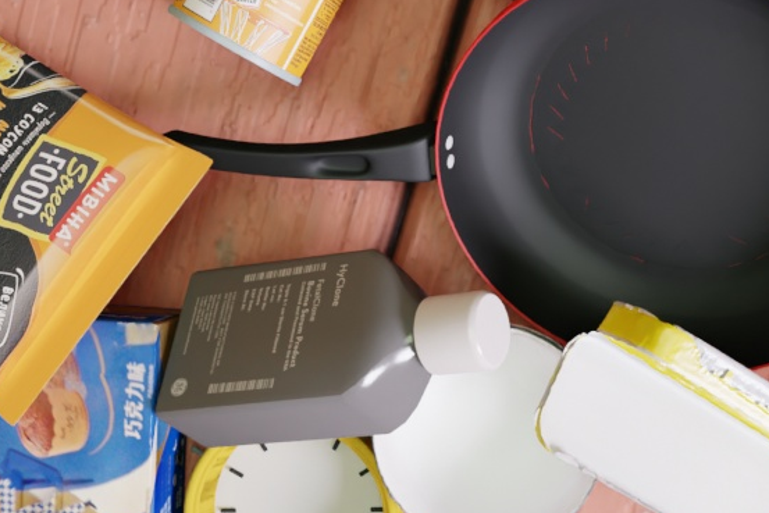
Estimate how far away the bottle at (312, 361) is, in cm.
61.2
